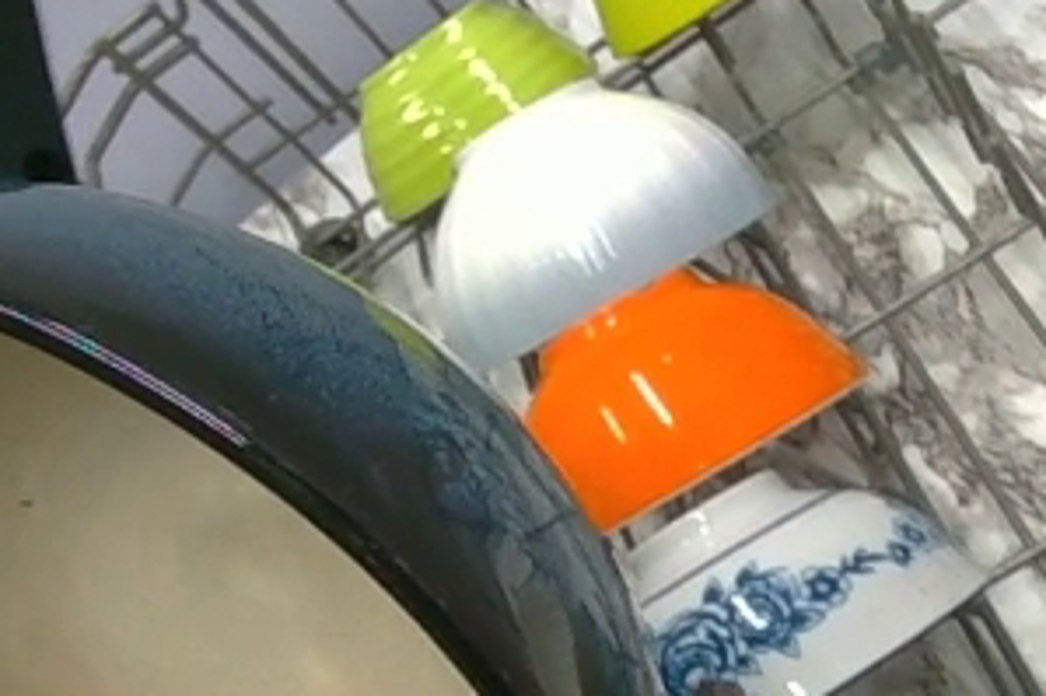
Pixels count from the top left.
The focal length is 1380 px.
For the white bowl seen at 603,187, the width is 10.0 cm.
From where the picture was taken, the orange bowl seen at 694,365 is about 38.6 cm away.
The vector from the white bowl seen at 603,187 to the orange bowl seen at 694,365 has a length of 6.9 cm.
